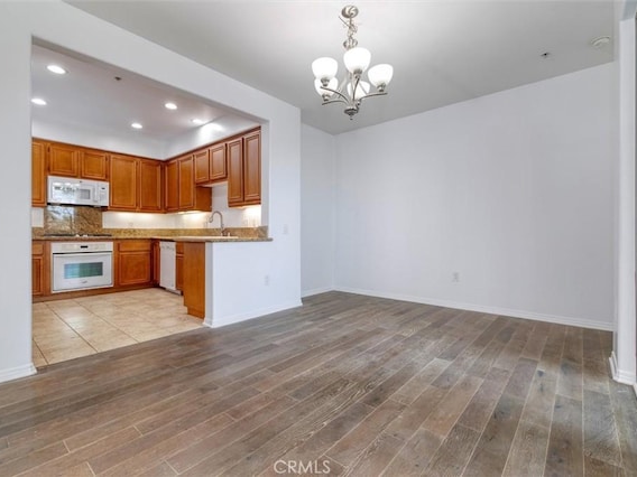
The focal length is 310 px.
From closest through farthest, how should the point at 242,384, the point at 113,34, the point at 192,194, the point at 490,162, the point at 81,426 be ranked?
the point at 81,426, the point at 242,384, the point at 113,34, the point at 490,162, the point at 192,194

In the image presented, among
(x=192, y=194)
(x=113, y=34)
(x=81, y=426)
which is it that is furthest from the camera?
(x=192, y=194)

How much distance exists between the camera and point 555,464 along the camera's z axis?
1324 mm

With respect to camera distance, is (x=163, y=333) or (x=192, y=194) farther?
(x=192, y=194)

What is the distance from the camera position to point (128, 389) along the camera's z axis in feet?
6.76

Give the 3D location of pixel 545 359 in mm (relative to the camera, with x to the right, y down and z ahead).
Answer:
(1848, 990, 2413)

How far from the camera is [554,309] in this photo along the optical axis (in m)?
3.39

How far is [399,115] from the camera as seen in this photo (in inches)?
181

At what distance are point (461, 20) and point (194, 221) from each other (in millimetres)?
5329

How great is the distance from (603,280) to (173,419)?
4088 millimetres

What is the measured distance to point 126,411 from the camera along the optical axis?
1800 millimetres

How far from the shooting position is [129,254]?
5.58 metres

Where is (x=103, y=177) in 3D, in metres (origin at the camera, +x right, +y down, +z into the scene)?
(-3.75, -1.07, 5.55)

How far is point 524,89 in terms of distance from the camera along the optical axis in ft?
11.7

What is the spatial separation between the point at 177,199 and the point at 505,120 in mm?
5426

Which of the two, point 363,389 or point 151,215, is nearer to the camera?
point 363,389

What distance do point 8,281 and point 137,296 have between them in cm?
311

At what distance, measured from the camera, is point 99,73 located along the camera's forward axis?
345 cm

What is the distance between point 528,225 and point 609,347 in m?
1.46

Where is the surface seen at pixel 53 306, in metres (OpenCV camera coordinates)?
(-3.69, 0.95, 4.44)

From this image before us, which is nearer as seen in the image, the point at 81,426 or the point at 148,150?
the point at 81,426

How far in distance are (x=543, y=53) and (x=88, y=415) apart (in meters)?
4.62

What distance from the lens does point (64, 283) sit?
4.85 meters
